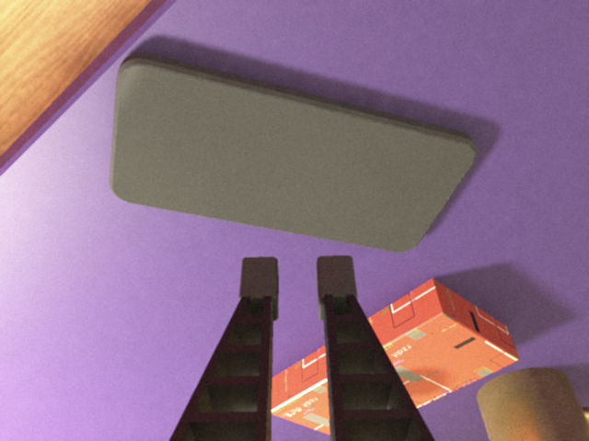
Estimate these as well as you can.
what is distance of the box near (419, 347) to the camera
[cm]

30.3 centimetres

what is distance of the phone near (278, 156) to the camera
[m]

0.223 metres

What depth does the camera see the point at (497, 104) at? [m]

0.219 metres

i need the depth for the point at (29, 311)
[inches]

12.1 inches

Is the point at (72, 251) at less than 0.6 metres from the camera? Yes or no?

Yes

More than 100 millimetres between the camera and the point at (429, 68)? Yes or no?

Yes

